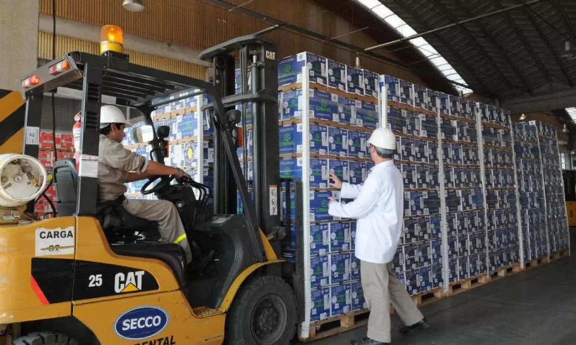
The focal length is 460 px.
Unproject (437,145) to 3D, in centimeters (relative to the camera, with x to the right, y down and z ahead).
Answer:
(229, -42, 700)

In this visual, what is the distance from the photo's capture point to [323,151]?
16.4ft

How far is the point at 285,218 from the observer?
486 cm

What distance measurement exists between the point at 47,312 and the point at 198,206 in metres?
1.62

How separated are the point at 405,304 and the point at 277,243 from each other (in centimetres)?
166

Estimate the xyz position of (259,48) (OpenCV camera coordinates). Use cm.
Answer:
(-29, -123, 457)

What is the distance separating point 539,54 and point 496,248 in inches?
523

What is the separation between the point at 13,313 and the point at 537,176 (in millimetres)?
10498

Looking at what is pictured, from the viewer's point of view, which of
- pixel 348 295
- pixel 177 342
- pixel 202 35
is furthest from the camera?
pixel 202 35

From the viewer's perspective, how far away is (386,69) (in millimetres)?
21172

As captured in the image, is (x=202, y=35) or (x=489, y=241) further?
(x=202, y=35)

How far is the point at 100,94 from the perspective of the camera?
119 inches

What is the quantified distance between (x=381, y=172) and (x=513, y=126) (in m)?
6.39

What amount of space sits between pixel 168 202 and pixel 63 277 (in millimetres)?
991

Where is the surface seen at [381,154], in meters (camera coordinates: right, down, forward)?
(0.95, -0.18, 4.65)

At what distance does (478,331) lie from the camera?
5.12 meters

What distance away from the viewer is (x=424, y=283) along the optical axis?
6.40 meters

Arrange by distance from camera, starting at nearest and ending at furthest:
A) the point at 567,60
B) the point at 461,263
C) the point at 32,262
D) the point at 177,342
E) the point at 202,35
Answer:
1. the point at 32,262
2. the point at 177,342
3. the point at 461,263
4. the point at 202,35
5. the point at 567,60

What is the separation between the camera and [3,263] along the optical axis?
101 inches

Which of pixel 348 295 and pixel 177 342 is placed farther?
pixel 348 295

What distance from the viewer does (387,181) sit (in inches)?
179

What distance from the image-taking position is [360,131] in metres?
5.53

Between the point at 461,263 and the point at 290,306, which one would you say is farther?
the point at 461,263
